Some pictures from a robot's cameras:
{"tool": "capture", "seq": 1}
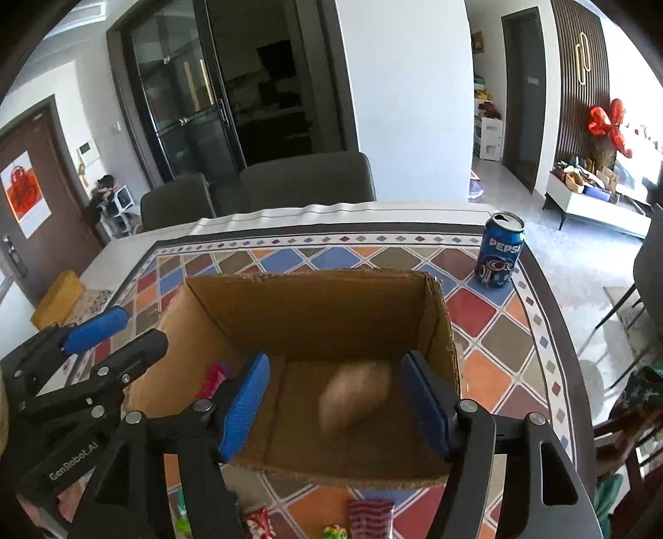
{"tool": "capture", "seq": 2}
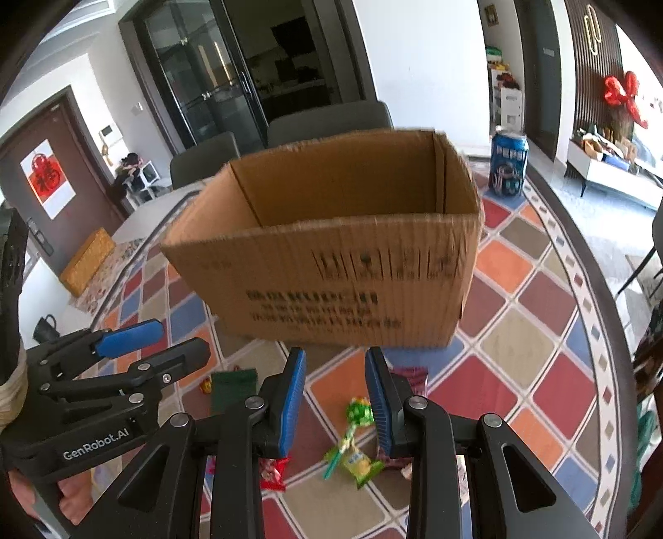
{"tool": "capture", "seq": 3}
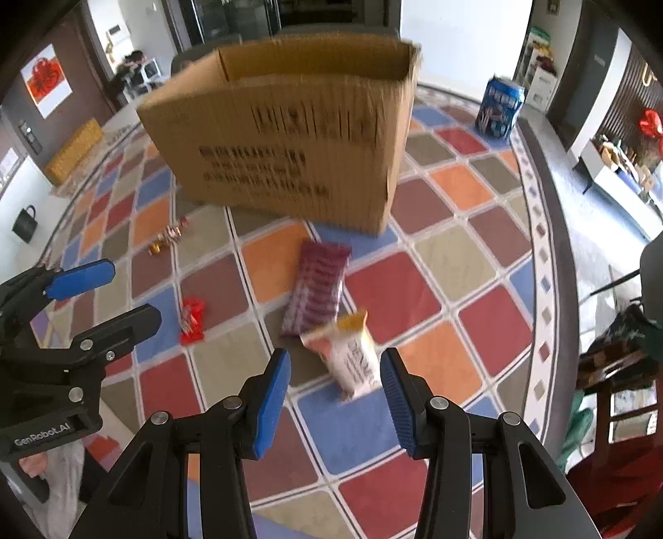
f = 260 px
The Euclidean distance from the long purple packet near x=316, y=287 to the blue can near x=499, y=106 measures thirty-seven centimetres.
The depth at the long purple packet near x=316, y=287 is twenty-one centimetres.
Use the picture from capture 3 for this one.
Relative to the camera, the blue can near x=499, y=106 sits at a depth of twenty-five centimetres.
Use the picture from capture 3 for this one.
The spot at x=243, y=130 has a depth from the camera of fifteen centimetres.
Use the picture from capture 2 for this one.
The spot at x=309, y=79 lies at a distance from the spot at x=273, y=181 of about three hundred fifty centimetres.
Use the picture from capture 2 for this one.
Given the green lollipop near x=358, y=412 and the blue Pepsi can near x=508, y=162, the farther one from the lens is the blue Pepsi can.
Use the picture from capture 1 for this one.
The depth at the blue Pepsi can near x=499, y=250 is twenty-nine centimetres.
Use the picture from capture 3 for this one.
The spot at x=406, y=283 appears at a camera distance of twenty-two centimetres.
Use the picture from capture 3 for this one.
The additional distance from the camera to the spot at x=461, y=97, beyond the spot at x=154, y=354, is eighteen centimetres.
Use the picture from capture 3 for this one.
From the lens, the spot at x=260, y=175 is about nineteen centimetres away.
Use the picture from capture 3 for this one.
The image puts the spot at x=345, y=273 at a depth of twenty-two centimetres.
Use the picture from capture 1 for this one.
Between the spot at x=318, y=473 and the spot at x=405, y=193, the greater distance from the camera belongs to the spot at x=405, y=193.
